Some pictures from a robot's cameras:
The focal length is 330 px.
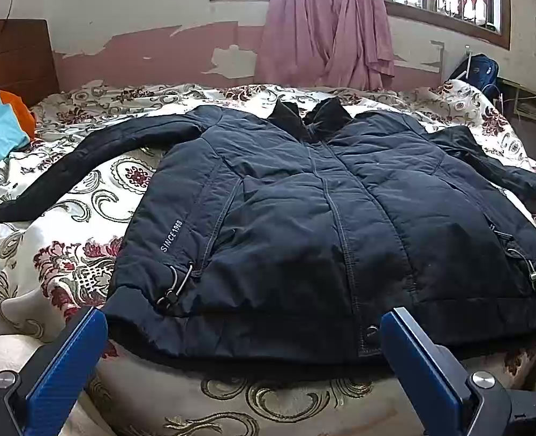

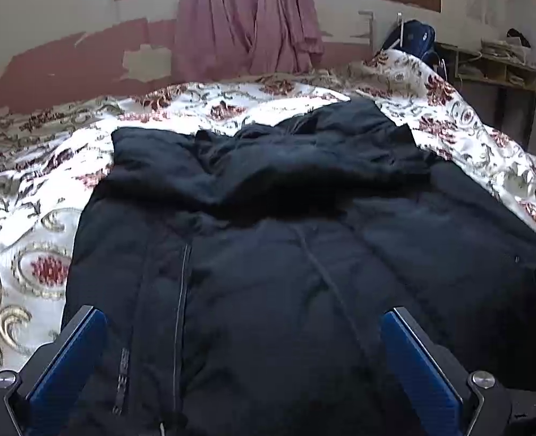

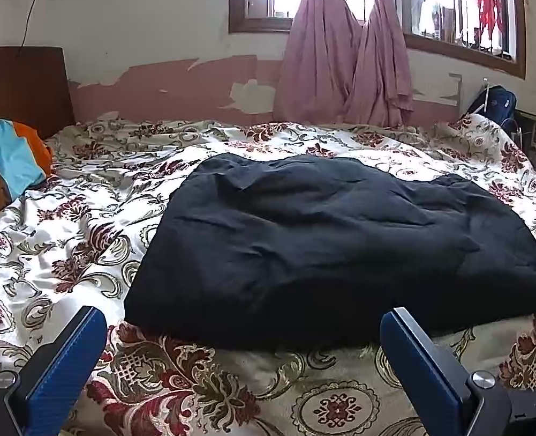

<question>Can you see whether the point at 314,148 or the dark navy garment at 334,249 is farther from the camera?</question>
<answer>point at 314,148</answer>
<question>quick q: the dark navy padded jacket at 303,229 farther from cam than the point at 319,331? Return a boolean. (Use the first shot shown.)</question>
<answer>True</answer>
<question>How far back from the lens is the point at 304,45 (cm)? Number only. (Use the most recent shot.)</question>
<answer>139.9</answer>
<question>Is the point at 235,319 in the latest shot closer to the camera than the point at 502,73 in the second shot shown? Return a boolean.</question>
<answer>True</answer>
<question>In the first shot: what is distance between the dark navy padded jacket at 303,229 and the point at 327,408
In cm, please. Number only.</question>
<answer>16.8</answer>
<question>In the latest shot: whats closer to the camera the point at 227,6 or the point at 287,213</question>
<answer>point at 287,213</answer>
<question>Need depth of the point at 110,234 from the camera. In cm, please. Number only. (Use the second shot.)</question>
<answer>30.8</answer>
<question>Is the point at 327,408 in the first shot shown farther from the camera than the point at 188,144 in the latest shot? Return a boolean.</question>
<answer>False</answer>
